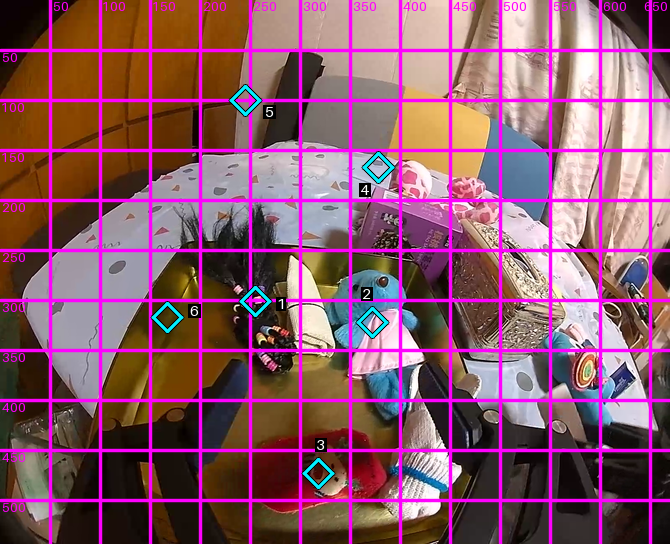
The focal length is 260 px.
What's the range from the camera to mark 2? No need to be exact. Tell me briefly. Depth: 229 millimeters.
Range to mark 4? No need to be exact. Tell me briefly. Around 690 millimeters.
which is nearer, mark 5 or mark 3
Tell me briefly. Mark 3, it seems.
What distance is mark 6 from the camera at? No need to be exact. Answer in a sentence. I'd say 226 millimeters.
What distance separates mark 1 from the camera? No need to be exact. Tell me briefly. Around 215 millimeters.
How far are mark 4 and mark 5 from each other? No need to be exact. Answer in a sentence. It comes to 1010 millimeters.
